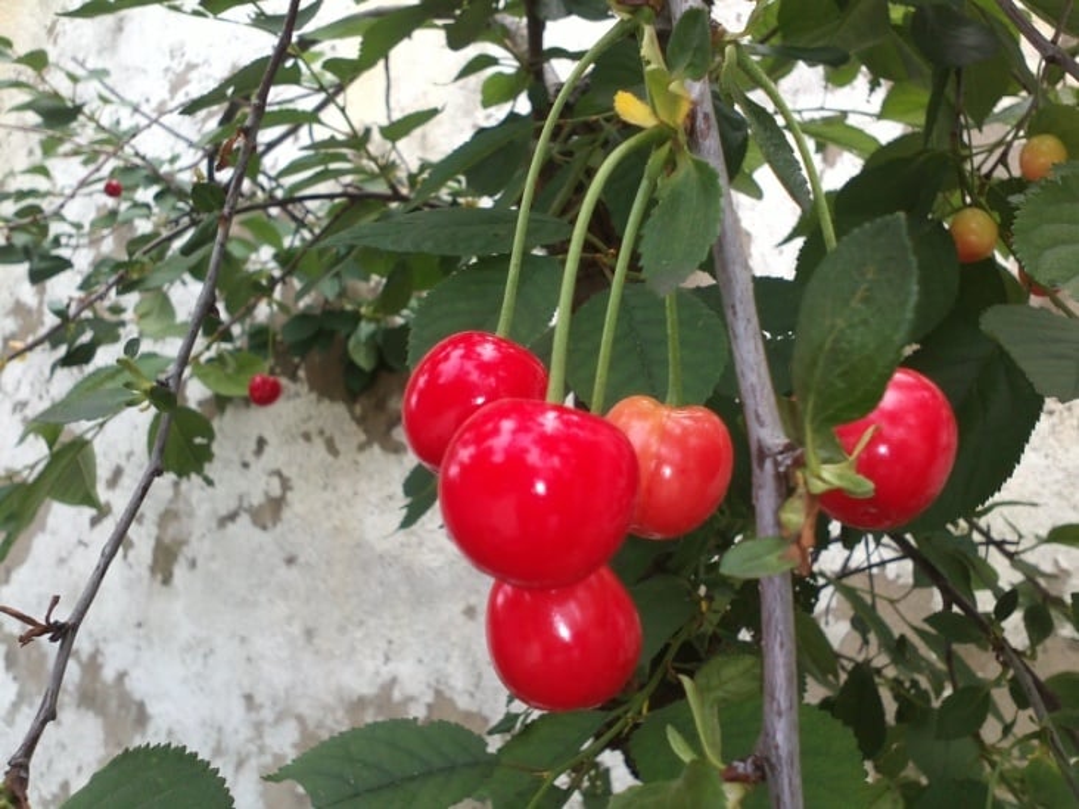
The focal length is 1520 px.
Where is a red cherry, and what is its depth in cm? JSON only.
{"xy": [537, 491], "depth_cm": 15.7}
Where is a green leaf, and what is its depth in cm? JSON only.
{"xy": [978, 398], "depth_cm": 24.7}
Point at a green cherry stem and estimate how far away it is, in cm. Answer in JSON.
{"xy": [540, 162], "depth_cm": 19.1}
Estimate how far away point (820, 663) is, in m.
0.299
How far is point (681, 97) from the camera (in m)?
0.169
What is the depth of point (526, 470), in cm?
15.7
